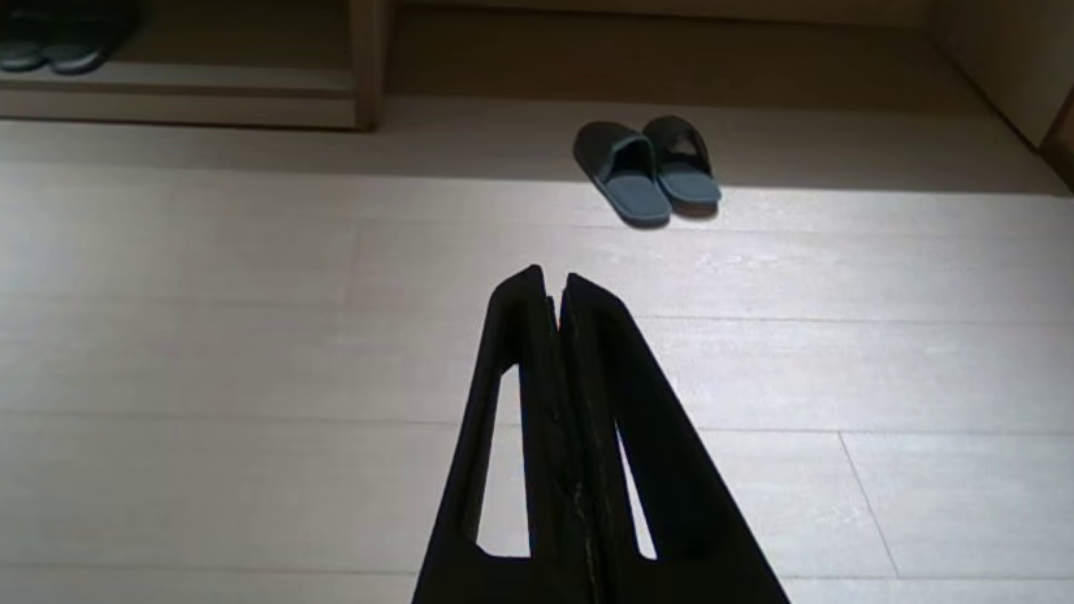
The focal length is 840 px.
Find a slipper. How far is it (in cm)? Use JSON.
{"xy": [610, 148], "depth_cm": 134.6}
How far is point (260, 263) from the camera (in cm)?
116.5
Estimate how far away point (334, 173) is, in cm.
133.0
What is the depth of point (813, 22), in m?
1.84
